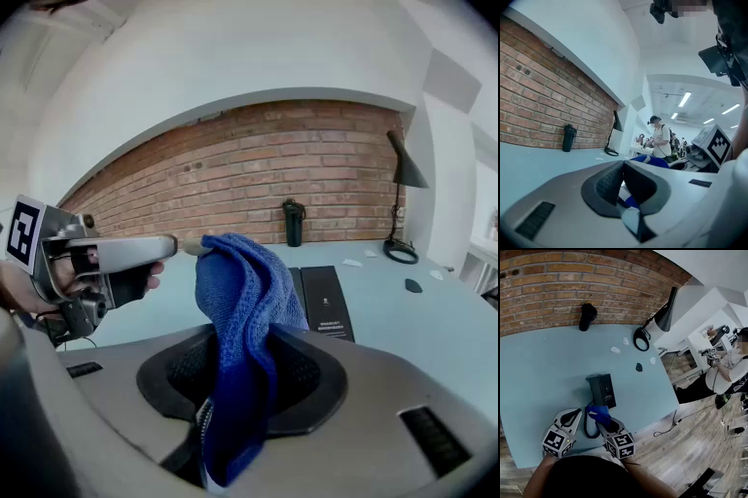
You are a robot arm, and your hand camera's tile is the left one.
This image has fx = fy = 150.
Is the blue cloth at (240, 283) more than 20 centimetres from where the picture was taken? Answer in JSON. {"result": false}
